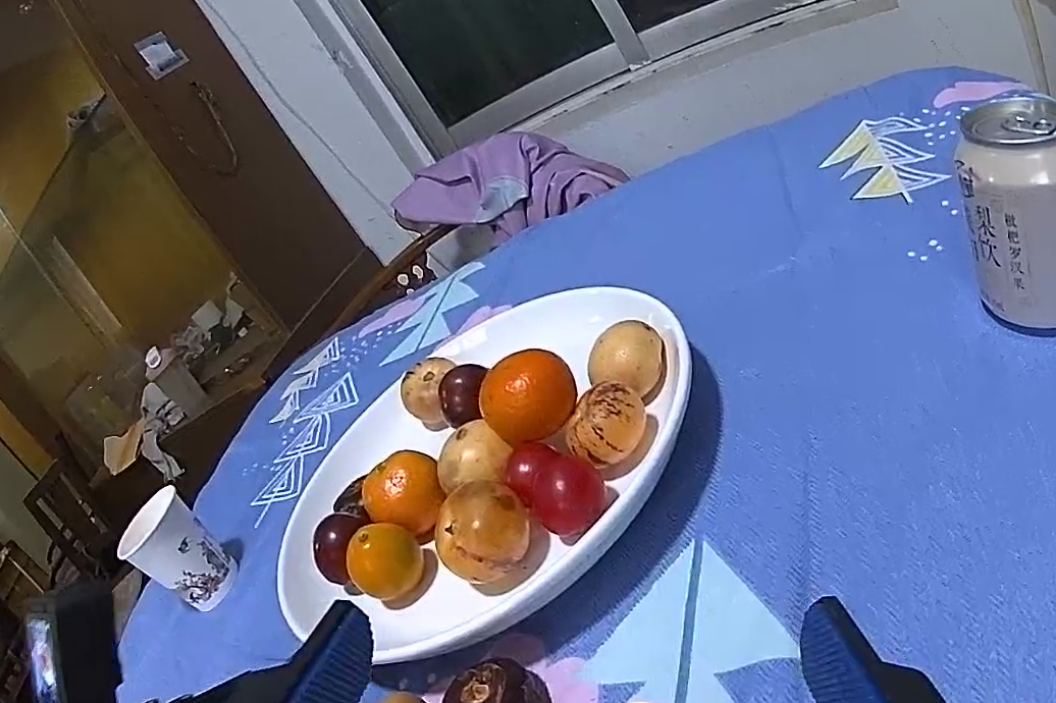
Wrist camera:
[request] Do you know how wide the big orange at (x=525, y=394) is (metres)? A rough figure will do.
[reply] Somewhere near 0.05 m.
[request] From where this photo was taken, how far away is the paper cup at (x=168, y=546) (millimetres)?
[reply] Approximately 378 mm.
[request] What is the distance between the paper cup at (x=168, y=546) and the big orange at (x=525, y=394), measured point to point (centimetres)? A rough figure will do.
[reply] roughly 31 cm
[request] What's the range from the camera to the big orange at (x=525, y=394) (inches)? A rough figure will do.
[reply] It's 11 in away.
